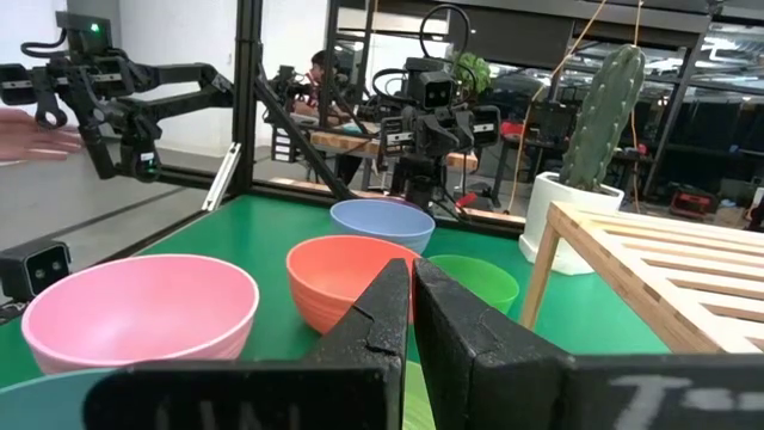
### sideways + vertical offset from gripper axis to the green bowl at (418, 412)
In m, please. Return JSON. Count left and up as positive.
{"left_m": -0.021, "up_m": -0.192}

### For the teal bowl at (41, 401), what's the left/right correction for the gripper? In m, please. Return JSON. Use signs: + is left.
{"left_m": 0.194}

### To aim at the red-pink bowl at (155, 306), where should the TCP go, across and up or down? In m, please. Return JSON. Count left and up as positive.
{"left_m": 0.208, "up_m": -0.141}

### As seen by the hand camera, should the hand move up or down to line up on the teal bowl at (41, 401)? Return JSON.
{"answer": "down"}

### right of the claw: the small red-orange bowl at (336, 263)? Return JSON.
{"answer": false}

### If the hand keeps moving straight where it points, how far until the fingertips are level with the small red-orange bowl at (336, 263)? In m, please. Return JSON.
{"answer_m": 0.313}

### How much more must the gripper move forward for its fingers to be level with the teal bowl at (41, 401)? In m, please. Return JSON.
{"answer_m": 0.067}

